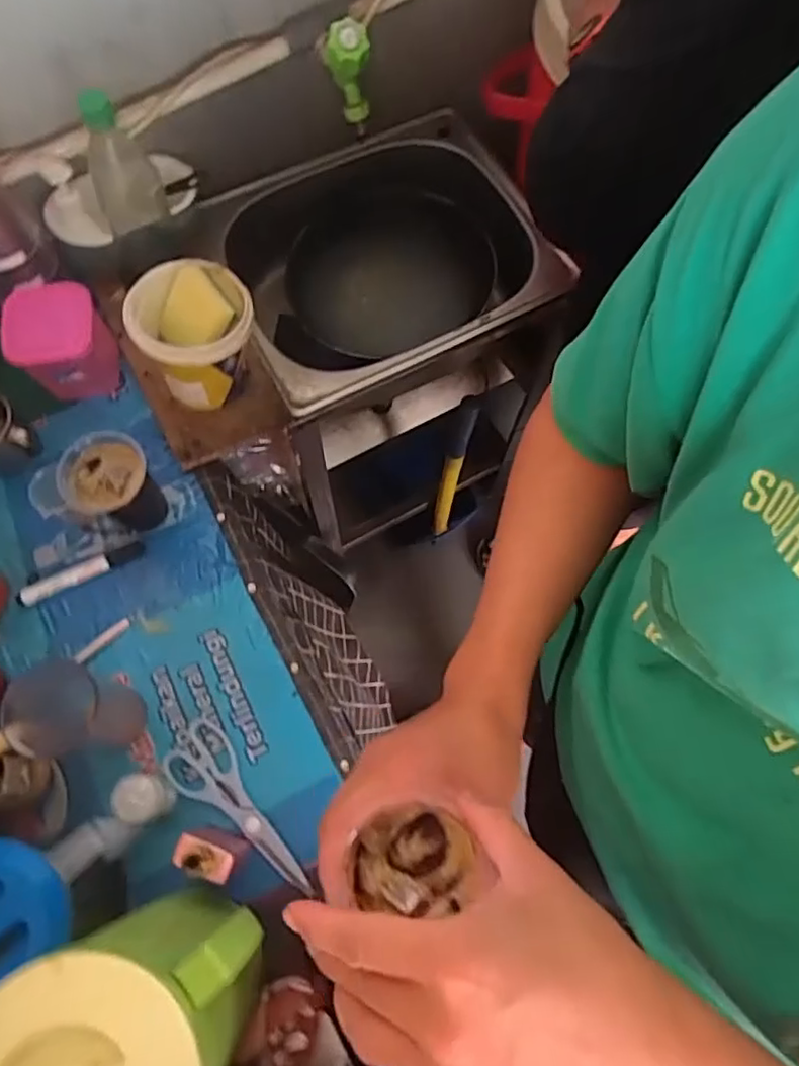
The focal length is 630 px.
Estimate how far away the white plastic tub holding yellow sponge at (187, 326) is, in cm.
73.5
